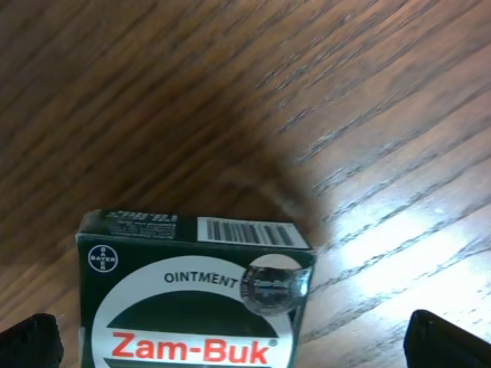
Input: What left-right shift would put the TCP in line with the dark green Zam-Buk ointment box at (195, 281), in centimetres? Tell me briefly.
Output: Estimate: 0.7 cm left.
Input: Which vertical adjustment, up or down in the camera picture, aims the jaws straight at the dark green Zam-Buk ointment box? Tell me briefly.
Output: Should be up.
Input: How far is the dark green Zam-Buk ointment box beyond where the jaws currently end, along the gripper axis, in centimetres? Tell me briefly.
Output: Roughly 0.6 cm.
